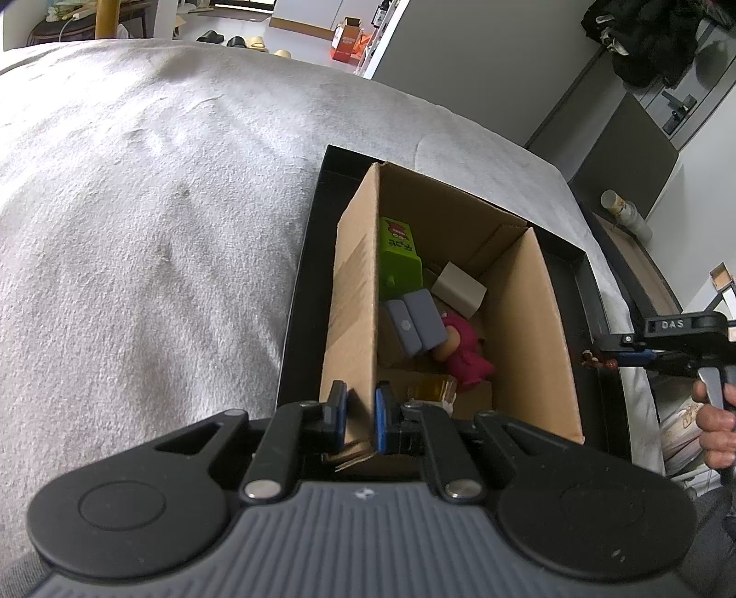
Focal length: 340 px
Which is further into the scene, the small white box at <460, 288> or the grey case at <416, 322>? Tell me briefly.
The small white box is the farther one.
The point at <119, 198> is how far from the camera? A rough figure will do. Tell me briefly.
Looks like 0.25 meters.
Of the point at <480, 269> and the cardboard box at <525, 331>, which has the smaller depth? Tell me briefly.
The cardboard box at <525, 331> sits closer.
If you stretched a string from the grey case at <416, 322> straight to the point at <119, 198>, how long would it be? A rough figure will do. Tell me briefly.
It's about 0.29 meters.
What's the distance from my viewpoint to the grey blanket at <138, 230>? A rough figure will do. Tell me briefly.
Maybe 0.24 meters.
